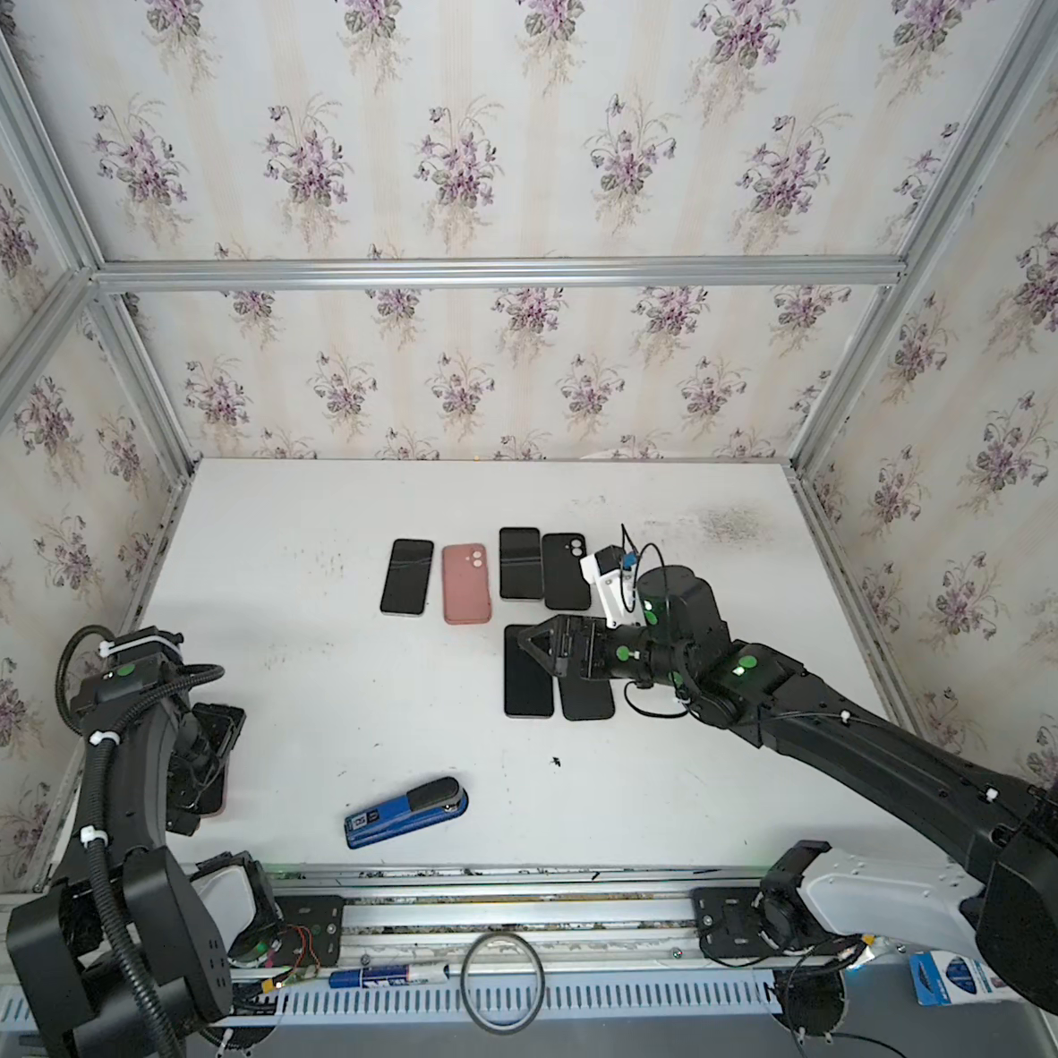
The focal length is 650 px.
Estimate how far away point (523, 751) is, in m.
0.89
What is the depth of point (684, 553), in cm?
111.7
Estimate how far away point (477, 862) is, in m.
0.80
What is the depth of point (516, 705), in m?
0.92
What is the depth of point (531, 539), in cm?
111.0
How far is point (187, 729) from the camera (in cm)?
64.7
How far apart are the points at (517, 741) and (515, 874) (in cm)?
16.2
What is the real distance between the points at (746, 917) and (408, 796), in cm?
41.1
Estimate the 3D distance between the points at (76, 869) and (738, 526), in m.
1.05
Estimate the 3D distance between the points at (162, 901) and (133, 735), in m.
0.15
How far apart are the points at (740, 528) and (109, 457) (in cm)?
106.1
